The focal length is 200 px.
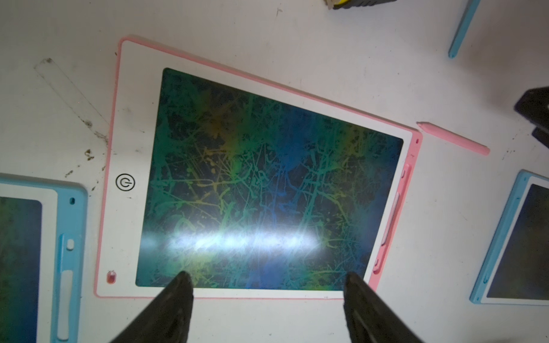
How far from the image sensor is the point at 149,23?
0.14 meters

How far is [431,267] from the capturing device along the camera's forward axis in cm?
27.5

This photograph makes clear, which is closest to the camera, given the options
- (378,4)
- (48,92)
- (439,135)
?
(48,92)

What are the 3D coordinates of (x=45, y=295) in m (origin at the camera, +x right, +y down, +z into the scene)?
(-0.176, 0.089, 0.150)

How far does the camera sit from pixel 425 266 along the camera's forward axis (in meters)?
0.27

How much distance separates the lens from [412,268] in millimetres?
265

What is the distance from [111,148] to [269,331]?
0.23 m

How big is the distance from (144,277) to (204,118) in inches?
5.35

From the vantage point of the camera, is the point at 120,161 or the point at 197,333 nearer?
the point at 120,161

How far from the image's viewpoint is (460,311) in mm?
313

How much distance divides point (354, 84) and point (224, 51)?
0.406 ft

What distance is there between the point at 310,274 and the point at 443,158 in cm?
20.1

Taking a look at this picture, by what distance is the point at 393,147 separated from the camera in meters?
0.22

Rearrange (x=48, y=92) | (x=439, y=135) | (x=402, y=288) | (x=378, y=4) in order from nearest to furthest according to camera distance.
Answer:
(x=48, y=92)
(x=378, y=4)
(x=439, y=135)
(x=402, y=288)

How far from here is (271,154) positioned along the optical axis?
18.2cm

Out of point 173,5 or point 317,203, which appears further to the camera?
point 317,203

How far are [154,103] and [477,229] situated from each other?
41.3 cm

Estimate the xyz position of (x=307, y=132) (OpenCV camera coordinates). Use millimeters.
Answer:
(30, -34, 188)

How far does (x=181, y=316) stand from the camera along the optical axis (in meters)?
0.08

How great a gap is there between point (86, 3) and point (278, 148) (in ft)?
0.54

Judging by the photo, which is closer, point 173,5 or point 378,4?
point 173,5

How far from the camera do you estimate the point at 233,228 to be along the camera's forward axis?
18.5 cm

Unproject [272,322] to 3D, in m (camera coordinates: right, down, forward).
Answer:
(-0.002, 0.151, 0.219)
